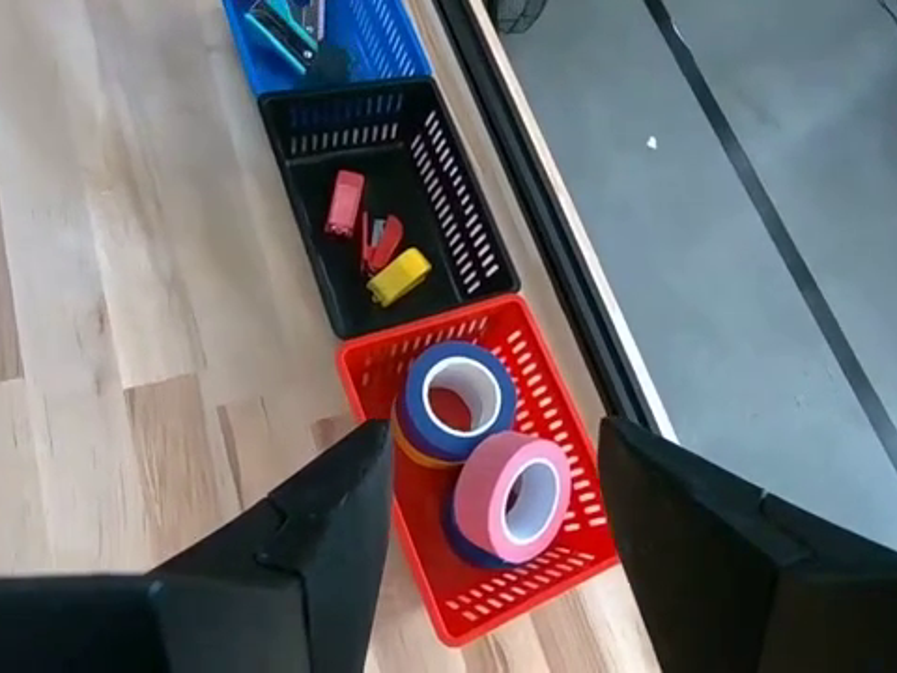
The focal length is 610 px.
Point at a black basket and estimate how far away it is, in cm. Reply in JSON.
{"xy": [370, 129], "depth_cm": 40.2}
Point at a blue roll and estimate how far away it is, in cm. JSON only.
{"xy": [458, 367], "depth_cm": 33.0}
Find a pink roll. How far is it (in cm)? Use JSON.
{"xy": [516, 464], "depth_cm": 28.9}
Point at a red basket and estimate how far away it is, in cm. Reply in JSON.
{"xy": [475, 599], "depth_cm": 31.2}
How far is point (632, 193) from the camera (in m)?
1.643
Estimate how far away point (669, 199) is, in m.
1.677
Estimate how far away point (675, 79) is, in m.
1.888
